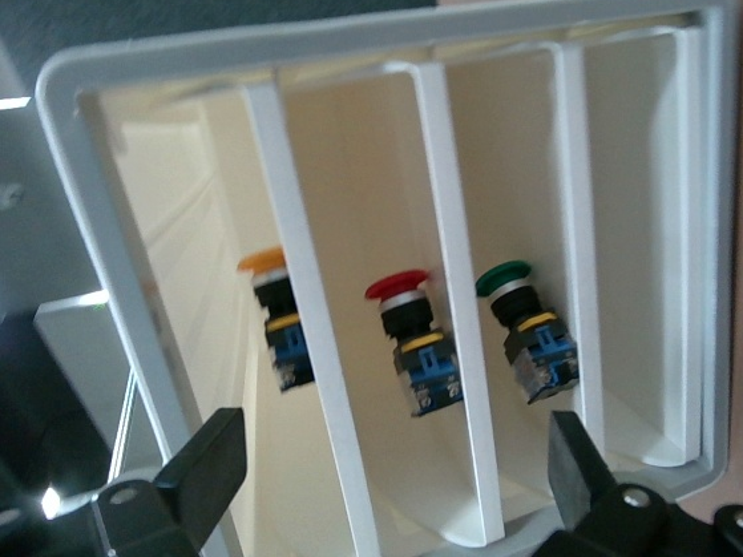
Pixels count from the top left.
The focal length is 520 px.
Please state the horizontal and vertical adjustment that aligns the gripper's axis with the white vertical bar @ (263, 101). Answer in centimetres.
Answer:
Left: 5.2 cm, up: 11.3 cm
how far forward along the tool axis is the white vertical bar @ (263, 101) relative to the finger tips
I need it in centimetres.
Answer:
Approx. 4.0 cm
